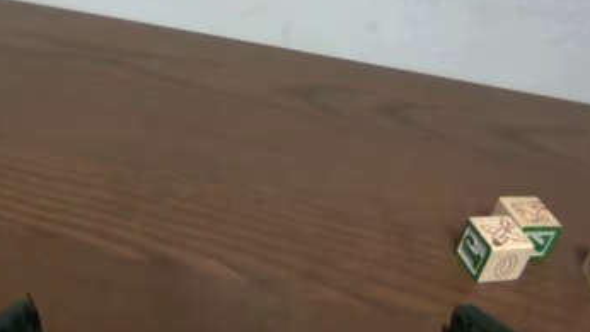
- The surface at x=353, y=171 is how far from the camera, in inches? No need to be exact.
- Somewhere near 17 inches.
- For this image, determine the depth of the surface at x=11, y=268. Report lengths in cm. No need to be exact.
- I'd estimate 30 centimeters.
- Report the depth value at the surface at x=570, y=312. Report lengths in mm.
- I'd estimate 354 millimeters.
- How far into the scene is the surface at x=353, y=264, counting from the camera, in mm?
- Depth: 354 millimeters.
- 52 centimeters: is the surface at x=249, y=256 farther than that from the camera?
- No.
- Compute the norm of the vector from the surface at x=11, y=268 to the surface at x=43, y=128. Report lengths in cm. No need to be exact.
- Looks like 15 centimeters.
